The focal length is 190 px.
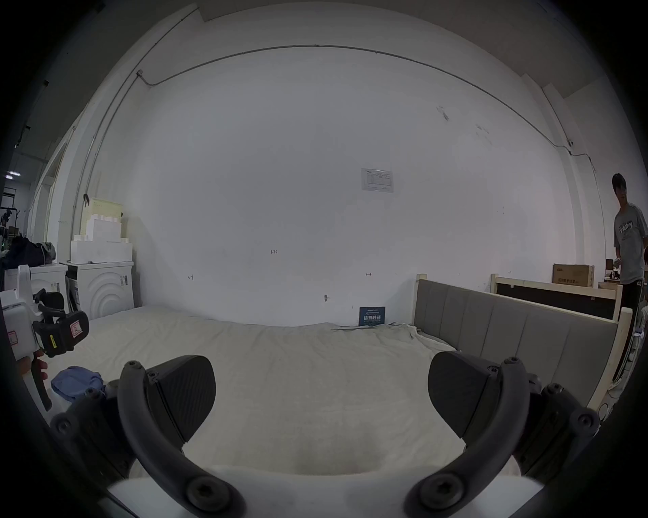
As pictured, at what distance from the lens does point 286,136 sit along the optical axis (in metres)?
1.175

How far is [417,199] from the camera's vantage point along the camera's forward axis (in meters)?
1.218

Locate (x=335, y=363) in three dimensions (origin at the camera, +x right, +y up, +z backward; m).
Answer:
(0.045, -0.411, -0.689)

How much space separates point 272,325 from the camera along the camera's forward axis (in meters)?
1.183

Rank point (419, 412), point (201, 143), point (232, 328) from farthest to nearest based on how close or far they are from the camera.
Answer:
point (201, 143) > point (232, 328) > point (419, 412)

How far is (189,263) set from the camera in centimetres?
116.6

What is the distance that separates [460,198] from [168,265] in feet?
7.662

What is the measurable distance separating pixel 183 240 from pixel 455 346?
1.750 meters

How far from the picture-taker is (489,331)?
47.8 centimetres

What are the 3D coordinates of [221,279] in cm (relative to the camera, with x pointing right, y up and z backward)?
(-68.7, -13.8, -117.5)

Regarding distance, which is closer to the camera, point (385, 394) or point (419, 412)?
point (419, 412)

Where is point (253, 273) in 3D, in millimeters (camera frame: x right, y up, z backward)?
(-452, -91, -1182)

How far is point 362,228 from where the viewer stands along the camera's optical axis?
1.208 metres

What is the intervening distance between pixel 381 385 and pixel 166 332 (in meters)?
1.045

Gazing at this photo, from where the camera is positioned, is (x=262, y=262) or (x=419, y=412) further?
(x=262, y=262)

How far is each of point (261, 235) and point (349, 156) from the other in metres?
0.795

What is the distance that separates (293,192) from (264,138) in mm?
488

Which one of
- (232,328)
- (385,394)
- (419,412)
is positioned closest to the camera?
(419,412)

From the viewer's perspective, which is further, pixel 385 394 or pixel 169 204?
pixel 169 204

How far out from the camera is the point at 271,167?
117.7 centimetres

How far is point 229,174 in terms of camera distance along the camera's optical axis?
1.166 metres

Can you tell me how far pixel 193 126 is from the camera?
1.136m

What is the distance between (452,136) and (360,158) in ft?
3.163
